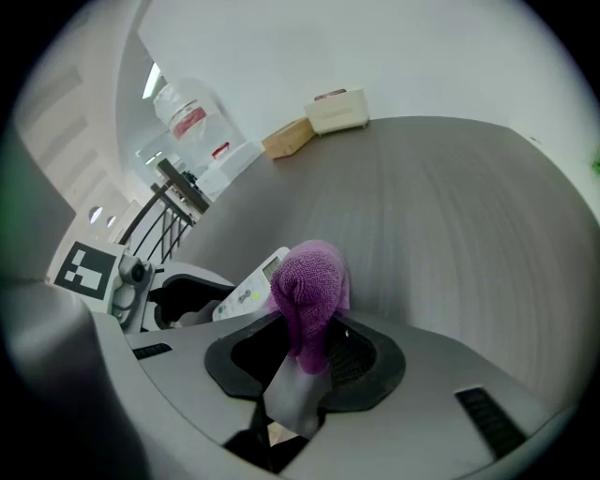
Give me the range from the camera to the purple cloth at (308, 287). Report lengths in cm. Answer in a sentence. The purple cloth at (308, 287) appears at a camera distance of 8.0 centimeters.
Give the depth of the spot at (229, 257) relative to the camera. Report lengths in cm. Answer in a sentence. Along the camera's viewing axis, the spot at (229, 257) is 23.8 centimeters out.
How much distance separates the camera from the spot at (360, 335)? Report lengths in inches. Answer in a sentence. From the lens, the spot at (360, 335) is about 2.5 inches away.
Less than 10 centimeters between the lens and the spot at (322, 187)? nope
